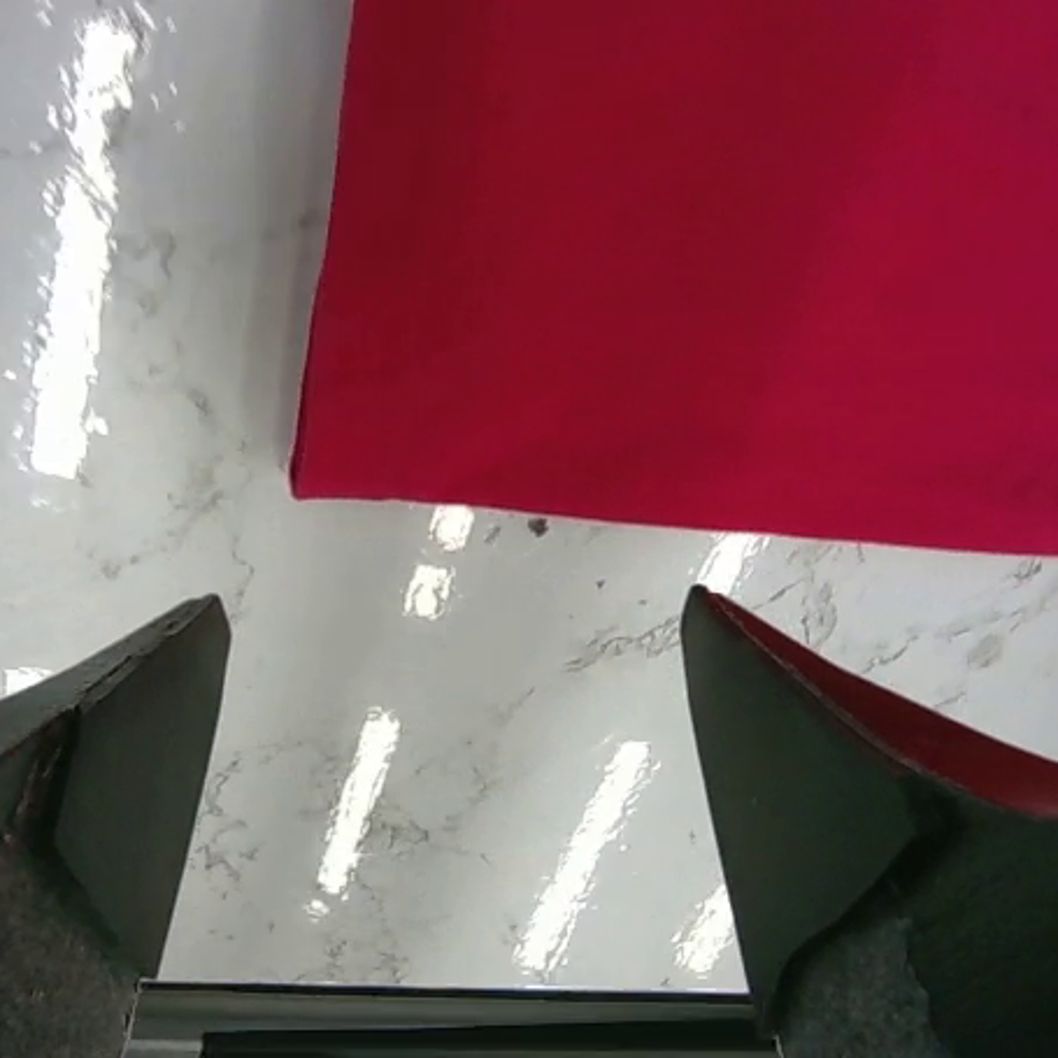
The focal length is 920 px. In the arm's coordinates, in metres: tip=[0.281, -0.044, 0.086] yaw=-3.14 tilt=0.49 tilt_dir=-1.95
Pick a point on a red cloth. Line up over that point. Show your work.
Red cloth: at (796, 238)
Where the gripper would land: (393, 456)
Offset right in the picture: about 0.095 m
Offset up in the picture: about 0.047 m
Picture right, in the arm's axes = (cos(yaw), sin(yaw)) = (cos(-3.14), sin(-3.14)) = (-1.000, -0.002)
Picture up, in the arm's axes = (-sin(yaw), cos(yaw)) = (0.002, -1.000)
Move = offset right * picture right + offset up * picture up = 0.095 * (-1.000, -0.002) + 0.047 * (0.002, -1.000) = (-0.095, -0.047) m
Target = tip + move = (0.281, -0.044) + (-0.095, -0.047) = (0.186, -0.091) m
Length of the move = sqrt((-0.095)^2 + (-0.047)^2) = 0.106 m
Lined up to begin with (within 0.02 m)? 0.106 >= 0.02, so no
